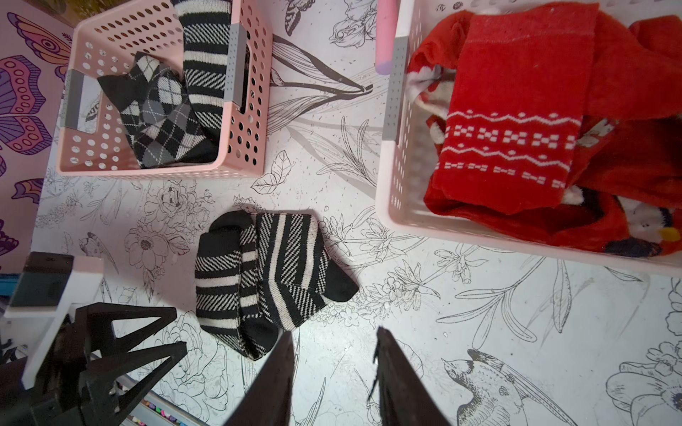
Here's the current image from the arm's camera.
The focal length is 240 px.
Input: How far would my fingertips travel in a straight line to get to the red socks at pixel (517,110)? A rough figure will do. Reply in plain English.
Output: The distance from the fingertips to the red socks at pixel (517,110) is 0.18 meters.
Input: How far left or right should I steer the arm to line up with the red basket at pixel (388,206)? A rough figure will do. Reply in plain English.
Output: The side-to-side move that centers the gripper on the red basket at pixel (388,206) is 0.04 meters to the right.
Input: how much further forward from fingertips to the red basket at pixel (388,206)
A rough figure will do. Reply in plain English.
Output: The forward distance from the fingertips along the tool axis to the red basket at pixel (388,206) is 0.10 meters.
